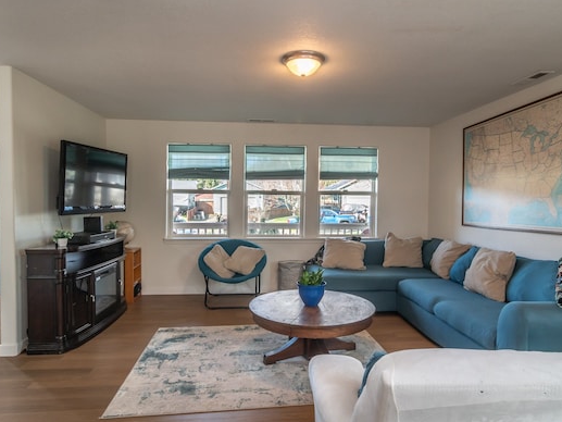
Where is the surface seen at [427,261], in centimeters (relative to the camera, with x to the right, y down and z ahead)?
(192, 66, 455)

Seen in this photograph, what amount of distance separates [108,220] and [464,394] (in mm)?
4941

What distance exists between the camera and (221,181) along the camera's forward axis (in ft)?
16.9

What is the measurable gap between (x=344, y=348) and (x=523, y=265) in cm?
175

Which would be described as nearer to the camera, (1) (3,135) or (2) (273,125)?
(1) (3,135)

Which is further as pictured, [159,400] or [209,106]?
[209,106]

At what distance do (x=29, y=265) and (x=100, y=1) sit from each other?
91.9 inches

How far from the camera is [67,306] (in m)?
3.21

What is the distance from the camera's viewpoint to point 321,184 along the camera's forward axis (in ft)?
17.1

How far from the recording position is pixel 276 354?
2.91 meters

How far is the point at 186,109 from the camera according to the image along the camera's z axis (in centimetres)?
438

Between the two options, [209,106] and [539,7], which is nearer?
[539,7]

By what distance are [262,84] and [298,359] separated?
252 centimetres

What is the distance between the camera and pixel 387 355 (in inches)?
40.0

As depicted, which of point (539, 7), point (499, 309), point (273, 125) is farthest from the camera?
point (273, 125)

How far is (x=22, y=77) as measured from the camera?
3194 mm

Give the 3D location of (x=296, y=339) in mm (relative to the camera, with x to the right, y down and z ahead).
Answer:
(132, 1106, 3012)

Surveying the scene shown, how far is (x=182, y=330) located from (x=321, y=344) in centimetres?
155

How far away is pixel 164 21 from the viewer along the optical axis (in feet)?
7.24

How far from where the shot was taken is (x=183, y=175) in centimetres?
511

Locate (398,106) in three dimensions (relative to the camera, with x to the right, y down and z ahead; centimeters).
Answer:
(138, -123, 409)

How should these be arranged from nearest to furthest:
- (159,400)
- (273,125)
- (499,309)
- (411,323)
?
(159,400), (499,309), (411,323), (273,125)

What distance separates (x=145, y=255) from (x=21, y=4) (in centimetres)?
353
